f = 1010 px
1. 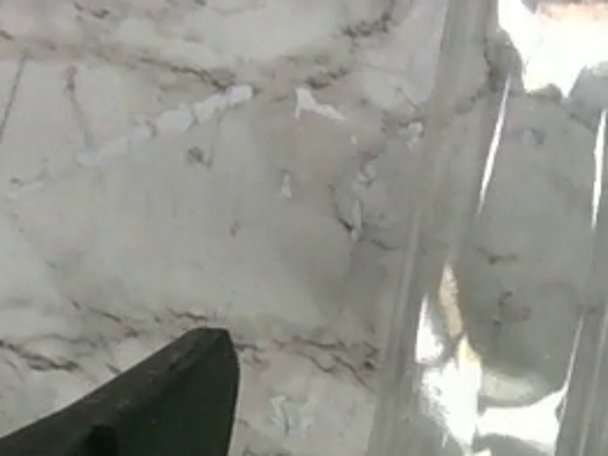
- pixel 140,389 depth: 12.5 cm
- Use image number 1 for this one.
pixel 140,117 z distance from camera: 32.7 cm
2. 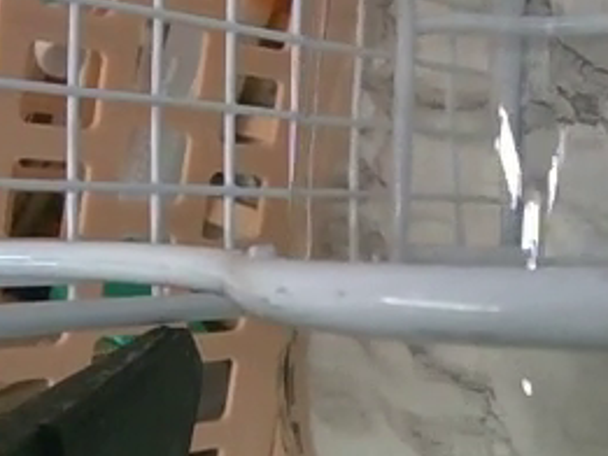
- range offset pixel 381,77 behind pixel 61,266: 11.6 cm
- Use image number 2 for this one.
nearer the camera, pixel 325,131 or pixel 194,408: pixel 194,408
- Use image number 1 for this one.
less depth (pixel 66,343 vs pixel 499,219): pixel 499,219
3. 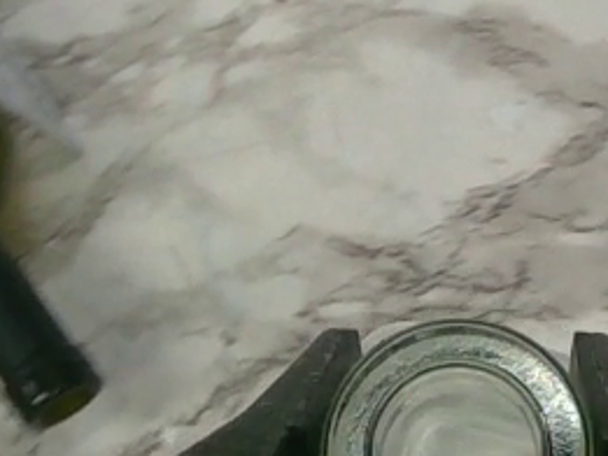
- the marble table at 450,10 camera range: 41.3 cm
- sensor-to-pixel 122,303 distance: 41.7 cm
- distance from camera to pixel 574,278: 37.4 cm
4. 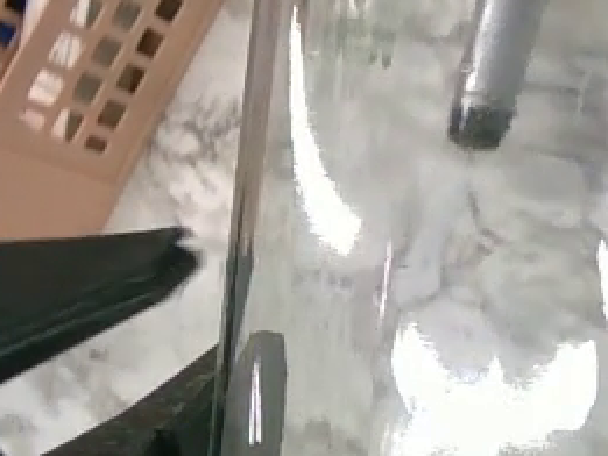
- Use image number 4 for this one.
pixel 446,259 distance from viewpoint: 11.5 cm
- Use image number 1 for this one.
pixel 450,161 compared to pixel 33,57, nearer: pixel 450,161
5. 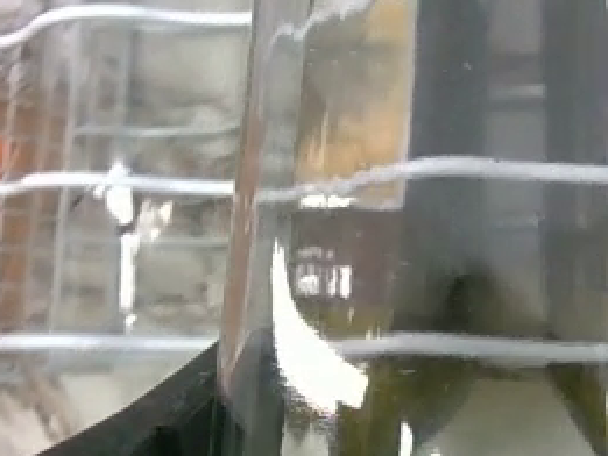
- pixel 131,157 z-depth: 40.4 cm
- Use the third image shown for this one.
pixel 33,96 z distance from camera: 43.1 cm
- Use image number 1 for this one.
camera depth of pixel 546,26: 28.4 cm
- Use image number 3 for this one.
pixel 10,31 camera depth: 46.0 cm
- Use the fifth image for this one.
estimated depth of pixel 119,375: 39.3 cm
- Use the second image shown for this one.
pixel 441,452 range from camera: 20.5 cm
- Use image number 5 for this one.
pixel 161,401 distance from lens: 12.0 cm
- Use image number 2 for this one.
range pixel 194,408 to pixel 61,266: 6.1 cm
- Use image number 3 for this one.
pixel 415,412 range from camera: 11.6 cm
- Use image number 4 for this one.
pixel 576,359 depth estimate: 11.2 cm
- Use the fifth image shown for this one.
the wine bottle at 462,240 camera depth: 11.7 cm
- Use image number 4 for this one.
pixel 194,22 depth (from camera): 54.9 cm
